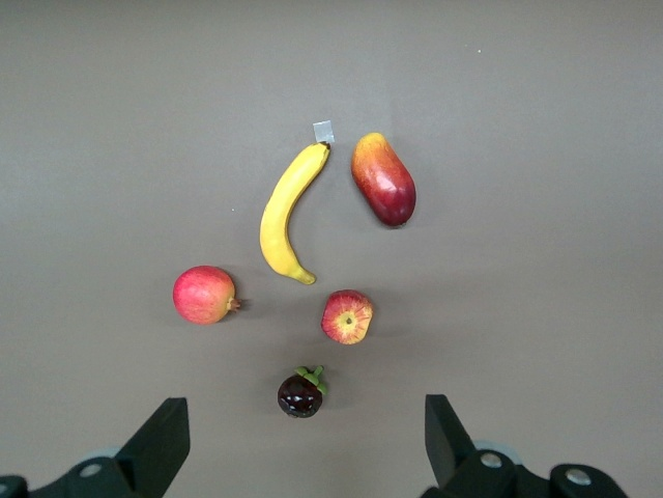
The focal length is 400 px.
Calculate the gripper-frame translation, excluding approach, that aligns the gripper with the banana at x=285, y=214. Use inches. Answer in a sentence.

You'd go 2 inches to the left and 3 inches up.

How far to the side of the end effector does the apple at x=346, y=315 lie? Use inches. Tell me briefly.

1 inch to the right or so.

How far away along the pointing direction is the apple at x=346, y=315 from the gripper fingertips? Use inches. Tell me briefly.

Approximately 13 inches.

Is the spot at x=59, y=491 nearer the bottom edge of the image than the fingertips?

Yes.

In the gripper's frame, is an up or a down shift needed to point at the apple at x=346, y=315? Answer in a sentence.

In the gripper frame, pointing straight at the apple at x=346, y=315 requires the gripper to move down.

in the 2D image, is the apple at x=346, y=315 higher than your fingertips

Yes.

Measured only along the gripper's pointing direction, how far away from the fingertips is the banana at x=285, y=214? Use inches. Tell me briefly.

The banana at x=285, y=214: 14 inches.

